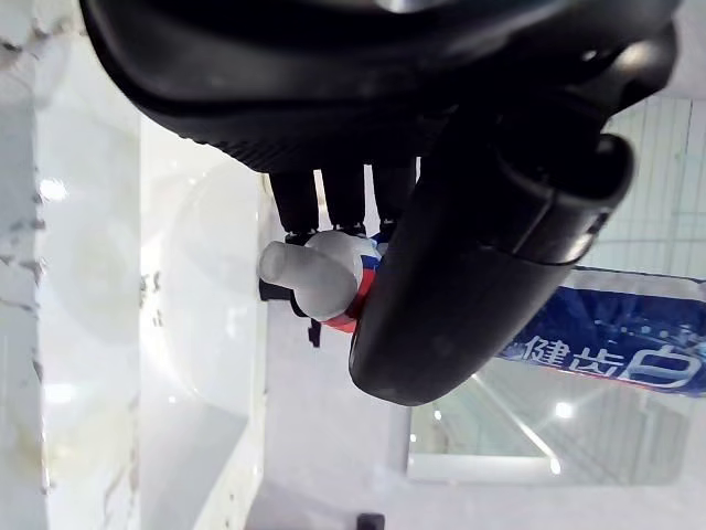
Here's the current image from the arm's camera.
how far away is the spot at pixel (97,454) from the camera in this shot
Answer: The camera is 20 centimetres from the spot at pixel (97,454).
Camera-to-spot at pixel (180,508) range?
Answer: Around 38 centimetres.
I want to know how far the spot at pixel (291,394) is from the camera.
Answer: 67 centimetres from the camera.
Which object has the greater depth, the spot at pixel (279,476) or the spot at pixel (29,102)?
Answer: The spot at pixel (279,476) is further away.
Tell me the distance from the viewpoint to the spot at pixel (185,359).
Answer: 53 centimetres.
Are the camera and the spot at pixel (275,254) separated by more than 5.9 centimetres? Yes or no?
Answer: yes
